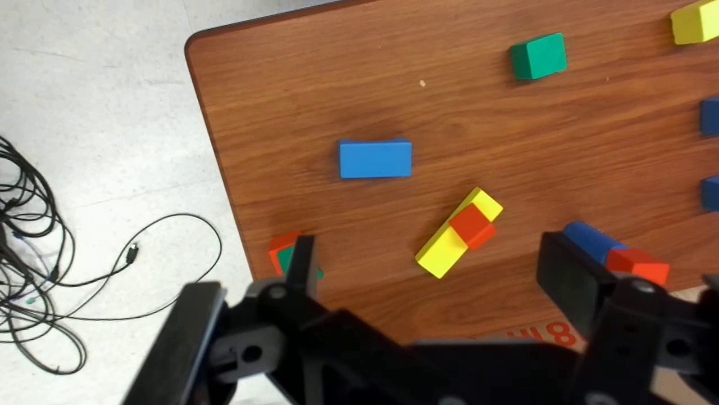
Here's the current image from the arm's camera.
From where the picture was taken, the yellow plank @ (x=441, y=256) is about 399 millimeters away.
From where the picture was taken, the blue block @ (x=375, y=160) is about 363 millimeters away.
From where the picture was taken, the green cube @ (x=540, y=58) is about 342 millimeters away.
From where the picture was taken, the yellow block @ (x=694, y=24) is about 355 millimeters away.
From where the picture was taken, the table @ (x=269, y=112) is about 369 millimeters away.
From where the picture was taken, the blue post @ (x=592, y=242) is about 366 millimeters away.
